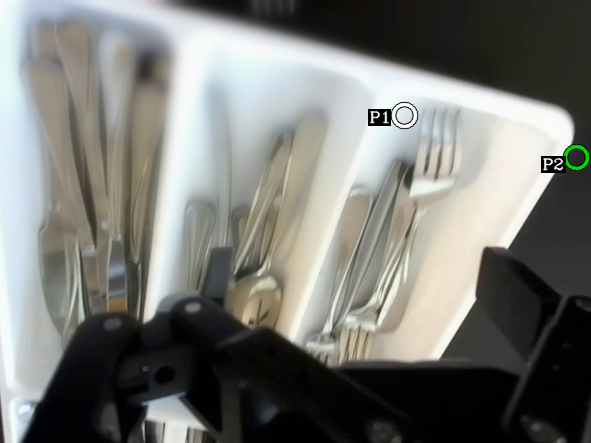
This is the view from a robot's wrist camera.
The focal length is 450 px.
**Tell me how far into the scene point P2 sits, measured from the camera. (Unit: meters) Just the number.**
0.279

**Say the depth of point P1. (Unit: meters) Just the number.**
0.258

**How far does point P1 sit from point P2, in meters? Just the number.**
0.111

